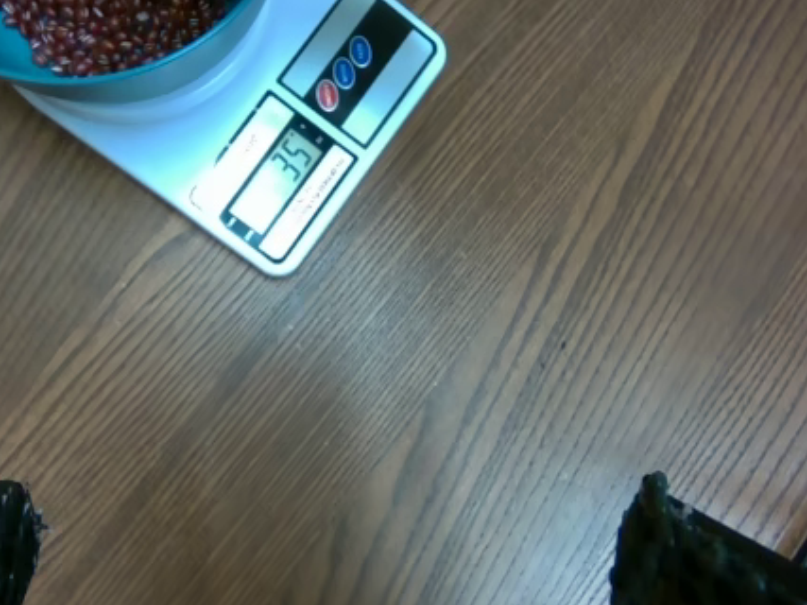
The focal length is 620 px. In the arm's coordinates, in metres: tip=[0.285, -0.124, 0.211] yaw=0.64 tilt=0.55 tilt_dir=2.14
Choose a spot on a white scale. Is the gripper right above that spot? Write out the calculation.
White scale: at (252, 148)
Where the gripper would land: (317, 407)
Error right in the picture ≈ -0.034 m
Error up in the picture ≈ 0.127 m
Picture right, in the arm's axes = (cos(yaw), sin(yaw)) = (cos(0.64), sin(0.64)) = (0.802, 0.597)
Picture up, in the arm's axes = (-sin(yaw), cos(yaw)) = (-0.597, 0.802)
Move = error right * picture right + error up * picture up = -0.034 * (0.802, 0.597) + 0.127 * (-0.597, 0.802) = (-0.103, 0.082) m
Goal = tip + move = (0.285, -0.124) + (-0.103, 0.082) = (0.182, -0.042) m
Distance to move = sqrt((-0.103)^2 + 0.082^2) = 0.132 m
Lined up (within 0.02 m)? 0.132 >= 0.02, so no
